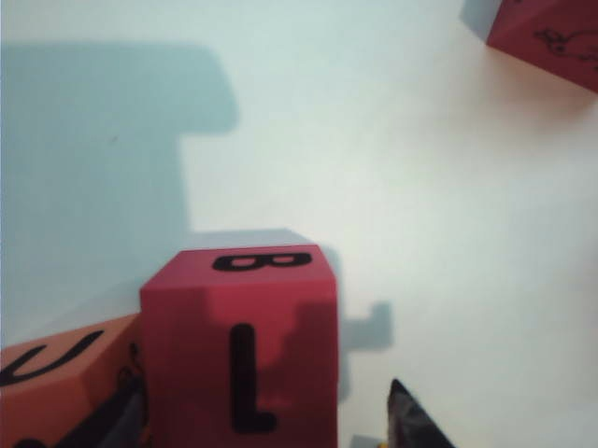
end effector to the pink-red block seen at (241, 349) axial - 0.6 in
